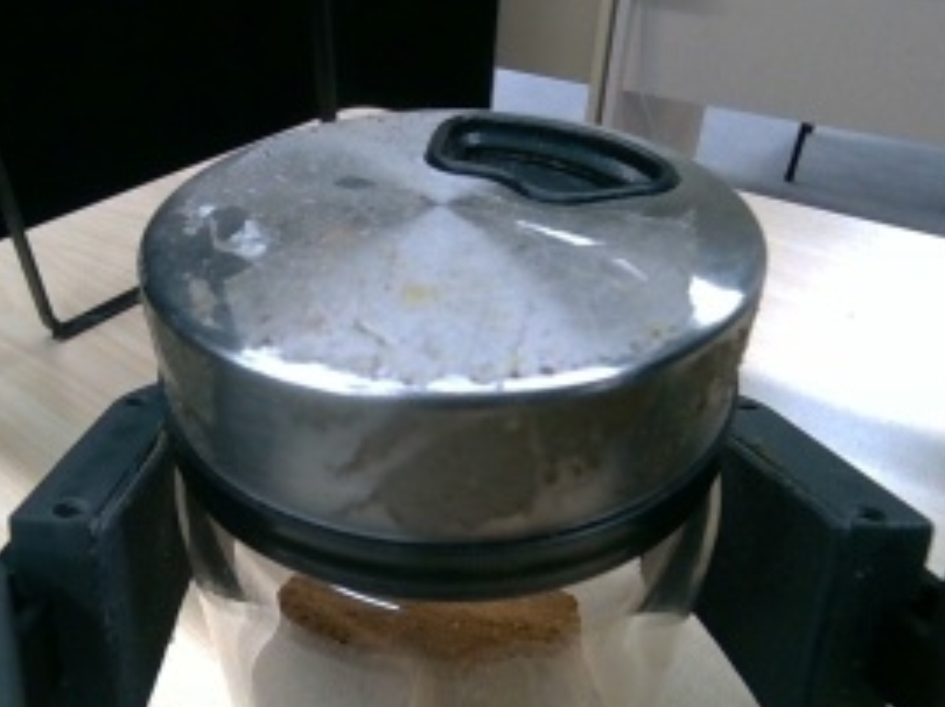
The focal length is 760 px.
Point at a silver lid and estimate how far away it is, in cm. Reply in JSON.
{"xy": [449, 344], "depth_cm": 4.7}
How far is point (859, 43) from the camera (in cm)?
132.4
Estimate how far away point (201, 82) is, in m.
1.163
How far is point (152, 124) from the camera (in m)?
1.156
